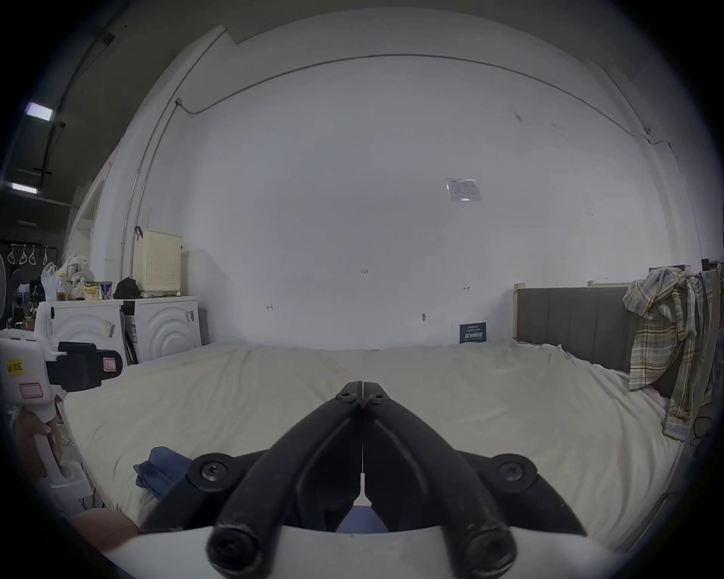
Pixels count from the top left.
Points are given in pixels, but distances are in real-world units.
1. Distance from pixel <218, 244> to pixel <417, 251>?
4.8ft
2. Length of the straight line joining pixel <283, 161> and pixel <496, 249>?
5.3ft
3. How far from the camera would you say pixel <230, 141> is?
4.6ft
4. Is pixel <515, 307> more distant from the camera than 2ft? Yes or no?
yes
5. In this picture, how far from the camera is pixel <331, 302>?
4.2ft
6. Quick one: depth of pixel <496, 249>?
3.8ft
